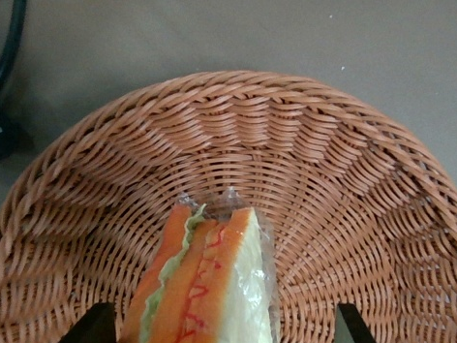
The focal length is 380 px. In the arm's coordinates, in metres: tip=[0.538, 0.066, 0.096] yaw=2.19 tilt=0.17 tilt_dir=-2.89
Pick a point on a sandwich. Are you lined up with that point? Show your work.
Sandwich: pixel (200, 318)
Spot straight below the gripper: (228, 311)
Error right in the picture ≈ -0.010 m
Error up in the picture ≈ 0.005 m
Picture right, in the arm's axes = (cos(yaw), sin(yaw)) = (cos(2.19), sin(2.19)) = (-0.580, 0.814)
Picture up, in the arm's axes = (-sin(yaw), cos(yaw)) = (-0.814, -0.580)
Move = error right × picture right + error up × picture up = -0.010 × (-0.580, 0.814) + 0.005 × (-0.814, -0.580) = (0.002, -0.011) m
Goal = tip + move = (0.538, 0.066) + (0.002, -0.011) = (0.540, 0.055) m
Distance to move = √(0.002² + (-0.011)²) = 0.011 m
Lined up (within 0.02 m)? 0.011 < 0.02, so yes
